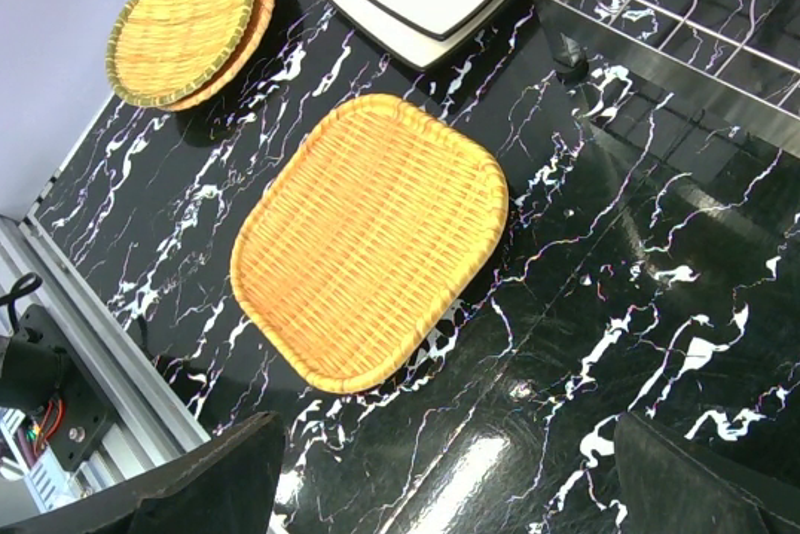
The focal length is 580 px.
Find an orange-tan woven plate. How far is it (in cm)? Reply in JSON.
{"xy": [381, 217], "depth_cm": 43.0}
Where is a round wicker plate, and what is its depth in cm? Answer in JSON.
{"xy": [176, 34], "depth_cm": 58.6}
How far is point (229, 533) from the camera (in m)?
0.113
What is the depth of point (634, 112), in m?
0.376
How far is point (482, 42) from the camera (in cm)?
44.5
